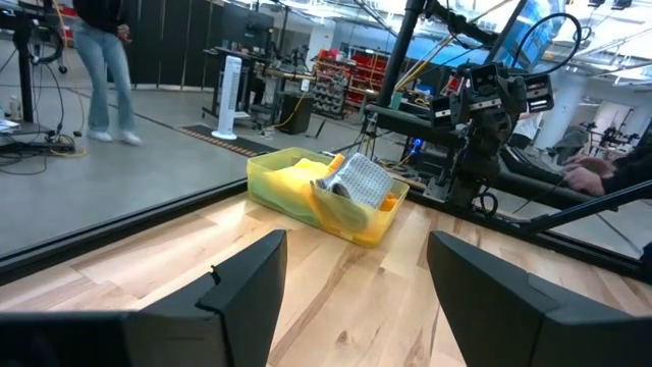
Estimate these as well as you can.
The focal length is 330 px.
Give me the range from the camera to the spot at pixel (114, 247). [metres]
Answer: Close to 0.330 metres.
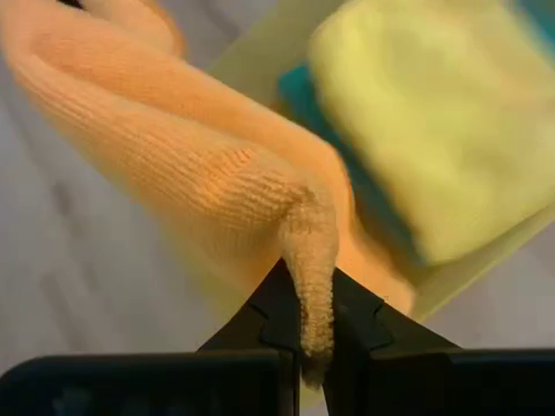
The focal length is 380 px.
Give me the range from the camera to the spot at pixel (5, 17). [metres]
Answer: Close to 0.106 metres.
